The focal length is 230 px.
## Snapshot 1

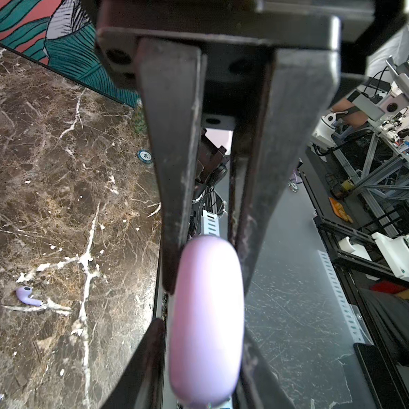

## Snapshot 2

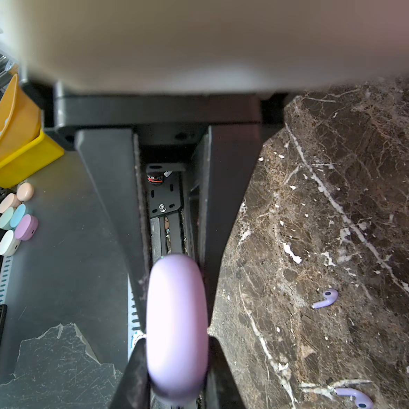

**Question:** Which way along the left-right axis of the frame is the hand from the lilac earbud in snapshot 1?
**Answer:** right

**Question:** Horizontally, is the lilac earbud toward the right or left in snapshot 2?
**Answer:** right

